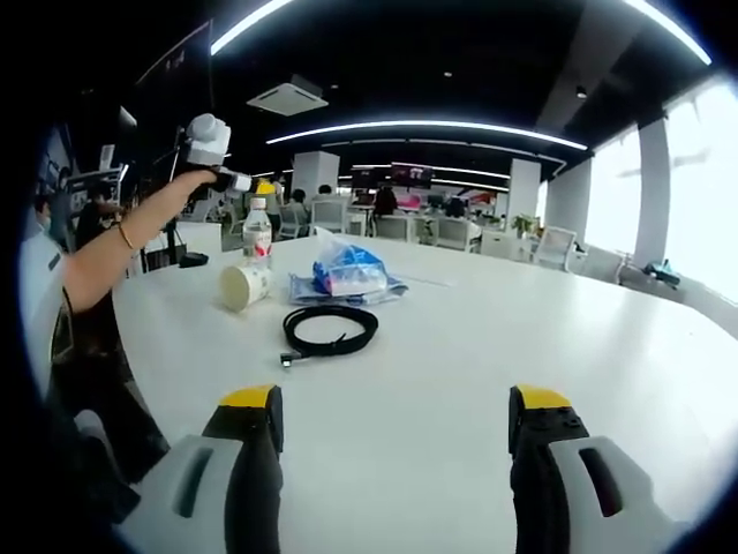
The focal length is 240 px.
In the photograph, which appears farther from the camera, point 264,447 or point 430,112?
point 430,112

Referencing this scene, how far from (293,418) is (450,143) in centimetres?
640.5

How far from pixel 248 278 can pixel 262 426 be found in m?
0.32

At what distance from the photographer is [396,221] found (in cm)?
275.8

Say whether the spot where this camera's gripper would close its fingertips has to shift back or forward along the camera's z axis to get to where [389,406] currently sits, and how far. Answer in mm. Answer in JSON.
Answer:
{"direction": "forward", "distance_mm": 75}

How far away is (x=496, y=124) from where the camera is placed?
343.5 cm

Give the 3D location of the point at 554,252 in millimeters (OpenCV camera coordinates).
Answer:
(1842, -320, 2240)

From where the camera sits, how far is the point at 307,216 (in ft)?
12.54

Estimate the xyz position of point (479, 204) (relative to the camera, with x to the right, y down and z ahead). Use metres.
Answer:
(2.248, -1.875, 5.515)

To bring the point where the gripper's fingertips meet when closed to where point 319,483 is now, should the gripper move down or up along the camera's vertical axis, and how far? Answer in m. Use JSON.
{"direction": "down", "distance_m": 0.082}

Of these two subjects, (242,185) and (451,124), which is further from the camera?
(451,124)

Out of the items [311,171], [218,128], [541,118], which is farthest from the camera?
[311,171]

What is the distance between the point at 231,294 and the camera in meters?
0.34

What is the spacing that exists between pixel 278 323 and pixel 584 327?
573mm

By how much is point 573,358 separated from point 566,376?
62 millimetres

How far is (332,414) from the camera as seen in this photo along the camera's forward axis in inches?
7.29

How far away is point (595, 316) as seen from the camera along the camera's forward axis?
1.438ft

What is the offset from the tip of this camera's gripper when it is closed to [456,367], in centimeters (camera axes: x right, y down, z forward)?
(6.9, 4.7, 14.0)

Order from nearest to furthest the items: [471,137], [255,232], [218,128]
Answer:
[218,128], [255,232], [471,137]

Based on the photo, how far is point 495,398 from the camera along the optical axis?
0.21m

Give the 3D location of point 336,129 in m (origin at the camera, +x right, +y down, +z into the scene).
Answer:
(-1.102, -3.224, 4.403)

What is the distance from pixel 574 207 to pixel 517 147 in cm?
191.8

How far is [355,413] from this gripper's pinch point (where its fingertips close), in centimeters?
9.6

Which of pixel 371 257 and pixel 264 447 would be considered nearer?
pixel 264 447

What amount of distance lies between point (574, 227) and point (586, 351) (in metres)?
5.17

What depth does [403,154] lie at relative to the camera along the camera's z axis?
5623 millimetres

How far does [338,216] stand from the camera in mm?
3335
